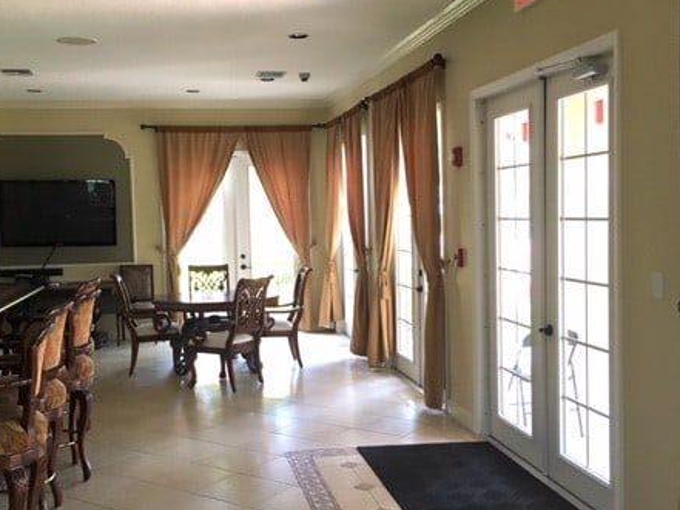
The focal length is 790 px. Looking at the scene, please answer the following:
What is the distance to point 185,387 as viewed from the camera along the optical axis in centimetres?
699

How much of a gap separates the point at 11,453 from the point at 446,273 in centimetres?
355

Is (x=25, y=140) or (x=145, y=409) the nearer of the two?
(x=145, y=409)

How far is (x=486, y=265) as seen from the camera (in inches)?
209

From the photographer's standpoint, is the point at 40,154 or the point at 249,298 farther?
the point at 40,154

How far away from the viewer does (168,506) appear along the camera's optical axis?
415 centimetres

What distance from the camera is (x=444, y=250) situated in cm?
591

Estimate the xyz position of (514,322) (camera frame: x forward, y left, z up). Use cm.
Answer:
(498, -108, -42)

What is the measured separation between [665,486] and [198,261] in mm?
7286

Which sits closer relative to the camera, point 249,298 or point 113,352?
point 249,298

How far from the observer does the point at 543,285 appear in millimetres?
4458

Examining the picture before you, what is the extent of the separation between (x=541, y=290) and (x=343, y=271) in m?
5.44

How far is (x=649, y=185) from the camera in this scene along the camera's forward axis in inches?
136

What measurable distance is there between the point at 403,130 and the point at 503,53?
1.73 metres

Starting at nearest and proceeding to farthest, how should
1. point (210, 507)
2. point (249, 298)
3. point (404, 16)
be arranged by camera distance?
point (210, 507), point (404, 16), point (249, 298)

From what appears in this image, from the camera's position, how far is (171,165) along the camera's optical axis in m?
9.55

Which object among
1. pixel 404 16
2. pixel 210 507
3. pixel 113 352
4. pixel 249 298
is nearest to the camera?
pixel 210 507

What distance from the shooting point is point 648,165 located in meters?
3.45

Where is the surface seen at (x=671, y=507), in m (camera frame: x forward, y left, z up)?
(3.36, -1.37, -1.05)

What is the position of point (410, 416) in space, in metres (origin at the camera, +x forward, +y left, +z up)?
(5.91, -0.52, -1.20)

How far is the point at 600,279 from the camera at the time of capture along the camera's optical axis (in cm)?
392

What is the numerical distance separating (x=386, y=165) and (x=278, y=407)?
2.32 m

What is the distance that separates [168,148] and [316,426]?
4.96 m
